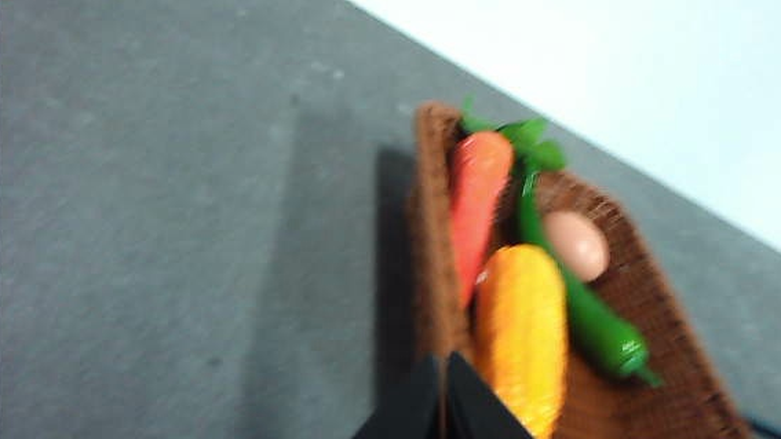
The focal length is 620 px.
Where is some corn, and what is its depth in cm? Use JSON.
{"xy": [521, 335], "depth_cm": 30.0}
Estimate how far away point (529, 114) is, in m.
0.786
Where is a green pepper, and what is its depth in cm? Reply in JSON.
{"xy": [598, 322], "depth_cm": 38.8}
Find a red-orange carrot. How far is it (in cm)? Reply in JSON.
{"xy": [477, 205], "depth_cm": 38.8}
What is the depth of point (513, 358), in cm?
28.9
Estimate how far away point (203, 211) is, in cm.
32.6
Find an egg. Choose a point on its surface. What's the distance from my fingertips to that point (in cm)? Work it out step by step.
Where the fingertips would meet: at (448, 369), depth ≈ 12.3 cm
Egg: at (577, 244), depth ≈ 44.8 cm
Forward = object depth − fingertip depth = 44.8 − 12.3 = 32.5 cm
Right of the fingertips ≈ 9.6 cm
Down from the fingertips ≈ -1.2 cm
Total distance = √(forward² + right² + down²) = √(32.5² + 9.6² + (-1.2)²) = 33.9 cm
